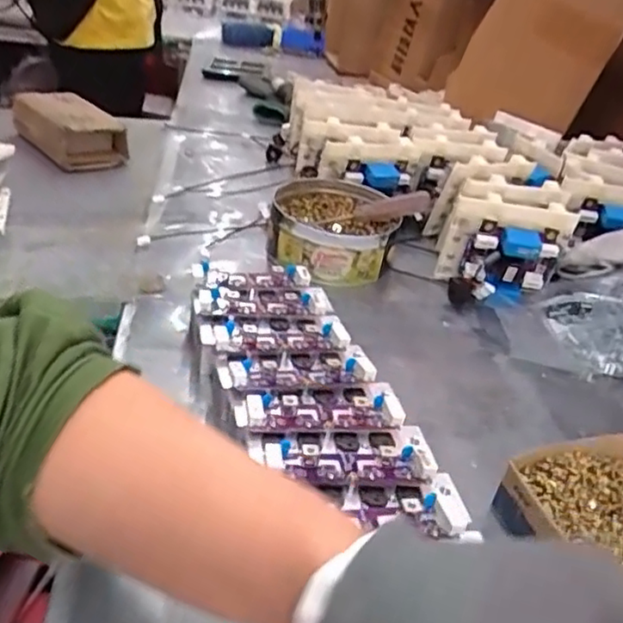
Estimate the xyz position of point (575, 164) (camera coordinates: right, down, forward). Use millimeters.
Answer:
(335, -186, 812)

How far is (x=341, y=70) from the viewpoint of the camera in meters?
1.665

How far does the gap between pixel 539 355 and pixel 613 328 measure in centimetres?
8.1

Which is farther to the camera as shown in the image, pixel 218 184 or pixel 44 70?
pixel 44 70

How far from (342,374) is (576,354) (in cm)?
26.6

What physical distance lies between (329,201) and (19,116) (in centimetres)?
48.8

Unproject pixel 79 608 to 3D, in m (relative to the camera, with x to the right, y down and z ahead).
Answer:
(-0.124, 0.160, 0.344)

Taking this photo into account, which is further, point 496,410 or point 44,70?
point 44,70

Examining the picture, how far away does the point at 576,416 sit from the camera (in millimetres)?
587

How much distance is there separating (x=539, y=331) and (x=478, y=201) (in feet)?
0.480

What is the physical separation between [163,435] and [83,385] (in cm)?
5.6

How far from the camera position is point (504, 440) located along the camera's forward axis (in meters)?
0.500

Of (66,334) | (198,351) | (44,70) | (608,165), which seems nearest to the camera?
(66,334)

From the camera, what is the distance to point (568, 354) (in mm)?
618

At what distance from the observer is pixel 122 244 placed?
71.4 centimetres

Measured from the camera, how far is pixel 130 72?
63.76 inches

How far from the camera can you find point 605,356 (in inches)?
24.15

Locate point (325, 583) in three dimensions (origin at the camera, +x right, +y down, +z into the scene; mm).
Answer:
(4, 86, 203)

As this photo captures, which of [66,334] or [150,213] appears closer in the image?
[66,334]

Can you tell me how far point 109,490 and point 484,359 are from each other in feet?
1.358

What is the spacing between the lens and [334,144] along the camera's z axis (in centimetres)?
76.5

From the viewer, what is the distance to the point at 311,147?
2.697 ft

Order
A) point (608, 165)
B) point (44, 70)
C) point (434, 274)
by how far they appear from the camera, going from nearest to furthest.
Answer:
point (434, 274), point (608, 165), point (44, 70)
